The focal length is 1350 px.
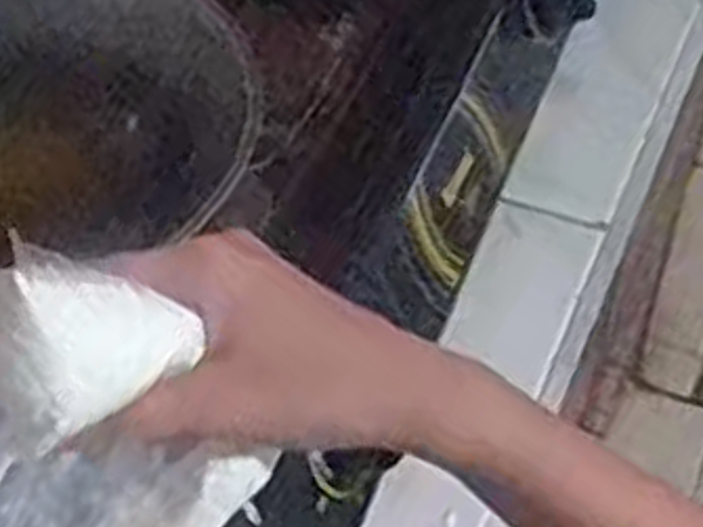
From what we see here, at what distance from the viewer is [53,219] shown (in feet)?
2.279

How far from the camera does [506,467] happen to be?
1.349 ft

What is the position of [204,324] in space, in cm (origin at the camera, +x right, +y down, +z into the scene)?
(-4.5, 1.9, 41.3)

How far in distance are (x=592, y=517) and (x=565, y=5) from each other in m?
0.587

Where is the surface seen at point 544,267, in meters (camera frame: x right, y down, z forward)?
(0.128, 0.002, 0.914)

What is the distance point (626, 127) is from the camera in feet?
3.090

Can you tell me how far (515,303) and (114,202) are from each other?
12.76 inches

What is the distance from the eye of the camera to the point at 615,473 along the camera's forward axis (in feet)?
1.389

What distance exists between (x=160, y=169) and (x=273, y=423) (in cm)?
30.8

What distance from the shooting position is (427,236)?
0.786 m

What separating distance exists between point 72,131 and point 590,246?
38.2cm

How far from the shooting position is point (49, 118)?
705 millimetres

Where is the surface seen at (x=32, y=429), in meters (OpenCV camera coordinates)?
(-0.089, 0.046, 0.374)

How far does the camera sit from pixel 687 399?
5.733 feet

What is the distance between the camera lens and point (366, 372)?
1.355 feet

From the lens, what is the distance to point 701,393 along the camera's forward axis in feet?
5.684
